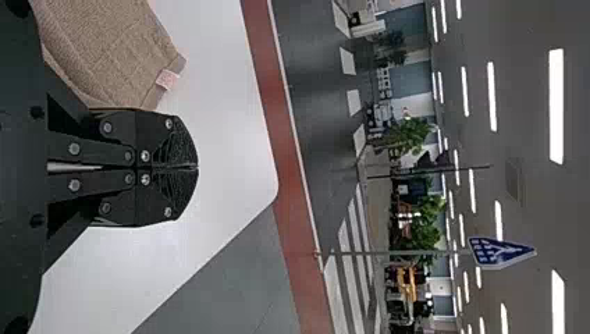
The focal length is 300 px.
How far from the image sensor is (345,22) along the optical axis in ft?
24.674

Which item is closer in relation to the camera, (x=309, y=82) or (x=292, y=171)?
(x=292, y=171)

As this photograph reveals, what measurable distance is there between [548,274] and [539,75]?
2.597 m

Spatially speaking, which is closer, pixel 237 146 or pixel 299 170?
pixel 237 146

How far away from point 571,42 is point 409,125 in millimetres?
6159

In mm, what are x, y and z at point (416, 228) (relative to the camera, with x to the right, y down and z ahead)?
(4149, 2237, 10661)

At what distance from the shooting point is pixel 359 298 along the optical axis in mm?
5208

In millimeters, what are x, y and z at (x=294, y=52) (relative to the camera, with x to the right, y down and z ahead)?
(-61, -1340, 3560)

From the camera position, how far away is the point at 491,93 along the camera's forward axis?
5.440 meters

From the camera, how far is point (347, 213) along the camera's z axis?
5173mm

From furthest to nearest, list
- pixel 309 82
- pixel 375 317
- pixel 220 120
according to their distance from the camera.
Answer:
pixel 375 317 > pixel 309 82 > pixel 220 120

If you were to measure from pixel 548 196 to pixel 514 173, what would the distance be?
116.9cm

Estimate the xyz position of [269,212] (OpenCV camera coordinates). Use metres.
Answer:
(-0.242, 0.373, 2.429)

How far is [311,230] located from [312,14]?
10.622 ft

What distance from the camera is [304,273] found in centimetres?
304.5

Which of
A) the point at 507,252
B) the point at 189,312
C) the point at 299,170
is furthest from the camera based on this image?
the point at 299,170

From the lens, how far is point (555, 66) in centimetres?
318.7

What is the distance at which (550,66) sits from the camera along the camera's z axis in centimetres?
328.2

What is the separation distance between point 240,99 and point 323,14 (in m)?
5.371

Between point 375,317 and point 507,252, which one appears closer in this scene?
point 507,252

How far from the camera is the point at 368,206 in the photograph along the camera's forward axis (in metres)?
7.053

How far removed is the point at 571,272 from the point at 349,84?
17.061 ft

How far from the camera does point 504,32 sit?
15.052 ft
